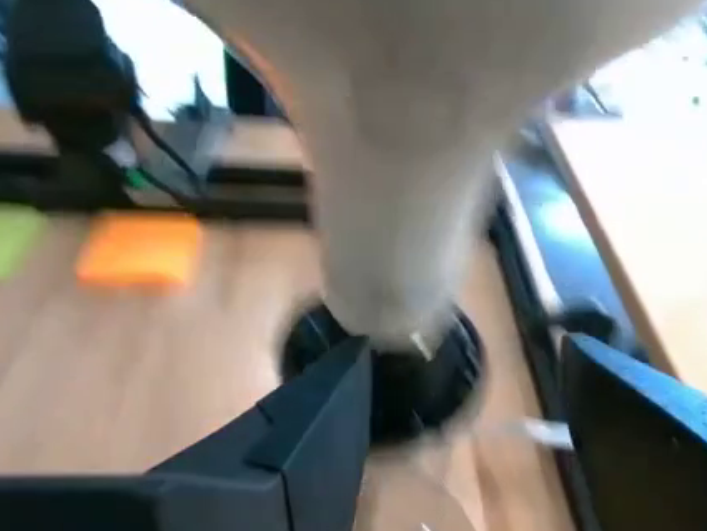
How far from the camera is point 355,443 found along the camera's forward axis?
0.088m

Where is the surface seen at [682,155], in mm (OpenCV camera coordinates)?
(453, -152, 690)

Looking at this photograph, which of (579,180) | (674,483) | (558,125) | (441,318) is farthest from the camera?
(558,125)

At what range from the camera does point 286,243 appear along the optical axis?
0.485 meters

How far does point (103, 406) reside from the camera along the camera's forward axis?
1.185 ft

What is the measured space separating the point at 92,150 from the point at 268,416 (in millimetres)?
453

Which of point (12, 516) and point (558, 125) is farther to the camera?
point (558, 125)

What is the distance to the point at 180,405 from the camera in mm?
363

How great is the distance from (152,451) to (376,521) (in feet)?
0.463

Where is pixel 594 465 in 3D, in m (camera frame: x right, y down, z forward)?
(0.040, 0.033, 0.085)

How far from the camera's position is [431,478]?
1.082 feet

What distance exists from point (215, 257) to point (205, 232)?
0.035 meters

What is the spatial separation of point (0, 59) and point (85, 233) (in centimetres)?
14.4

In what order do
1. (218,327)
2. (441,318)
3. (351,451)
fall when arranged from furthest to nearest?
(218,327) → (441,318) → (351,451)

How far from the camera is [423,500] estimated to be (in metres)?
0.319

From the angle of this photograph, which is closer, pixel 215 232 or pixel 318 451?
pixel 318 451

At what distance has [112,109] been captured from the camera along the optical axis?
0.441m

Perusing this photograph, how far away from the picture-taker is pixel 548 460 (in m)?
0.339

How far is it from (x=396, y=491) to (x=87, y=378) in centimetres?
21.6

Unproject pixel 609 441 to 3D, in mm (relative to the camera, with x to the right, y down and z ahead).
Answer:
(40, 27, 79)

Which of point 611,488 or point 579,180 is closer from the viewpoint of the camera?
point 611,488

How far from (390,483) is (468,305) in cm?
16.7

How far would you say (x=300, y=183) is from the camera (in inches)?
20.81
